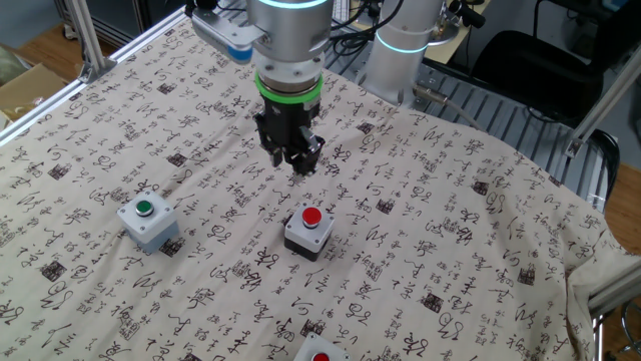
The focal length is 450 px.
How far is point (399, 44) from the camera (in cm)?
100.8
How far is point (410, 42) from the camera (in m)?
1.00
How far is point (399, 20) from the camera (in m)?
0.97
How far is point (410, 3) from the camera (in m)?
0.93
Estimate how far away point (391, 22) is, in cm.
98.3
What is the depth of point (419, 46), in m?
1.02
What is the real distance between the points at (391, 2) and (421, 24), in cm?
7.9
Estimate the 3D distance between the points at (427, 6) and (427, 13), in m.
0.02
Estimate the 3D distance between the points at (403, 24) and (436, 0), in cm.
8.1
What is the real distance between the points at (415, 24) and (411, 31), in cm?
1.8
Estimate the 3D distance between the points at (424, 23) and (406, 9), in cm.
5.3
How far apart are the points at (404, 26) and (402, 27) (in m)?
0.005
